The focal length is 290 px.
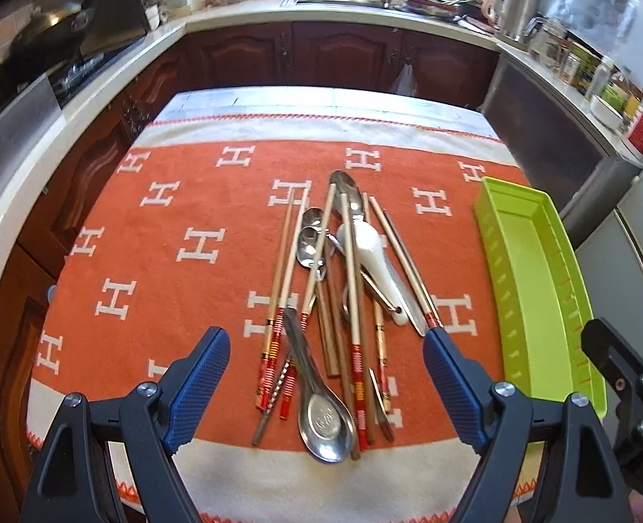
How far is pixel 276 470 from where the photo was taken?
0.609ft

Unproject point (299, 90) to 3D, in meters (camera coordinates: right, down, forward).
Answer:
(-0.045, -0.332, 0.494)

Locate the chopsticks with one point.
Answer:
(281,306)

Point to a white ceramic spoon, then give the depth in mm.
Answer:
(372,257), 273 mm

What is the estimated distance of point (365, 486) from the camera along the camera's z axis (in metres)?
0.180

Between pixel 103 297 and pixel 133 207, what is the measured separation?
12.9cm

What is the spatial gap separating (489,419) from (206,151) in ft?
1.425

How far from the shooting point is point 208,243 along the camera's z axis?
0.296 metres

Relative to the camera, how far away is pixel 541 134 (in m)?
0.624

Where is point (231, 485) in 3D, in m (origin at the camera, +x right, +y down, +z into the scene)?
(-0.073, 0.182, 0.174)

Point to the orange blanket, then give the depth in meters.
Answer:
(169, 290), 0.265 meters

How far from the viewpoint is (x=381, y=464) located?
191 millimetres

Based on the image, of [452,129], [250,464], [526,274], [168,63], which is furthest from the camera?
[168,63]

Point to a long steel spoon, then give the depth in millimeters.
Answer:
(349, 191), 318 millimeters

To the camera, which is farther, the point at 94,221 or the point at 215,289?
the point at 94,221

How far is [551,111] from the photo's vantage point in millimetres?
555

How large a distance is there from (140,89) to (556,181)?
1128 mm

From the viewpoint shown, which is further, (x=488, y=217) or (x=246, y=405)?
(x=488, y=217)

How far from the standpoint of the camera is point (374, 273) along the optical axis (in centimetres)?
27.2

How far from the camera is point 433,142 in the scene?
1.360 ft

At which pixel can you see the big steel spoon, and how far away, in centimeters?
(325, 417), 21.0 centimeters

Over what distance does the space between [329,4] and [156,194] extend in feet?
3.224
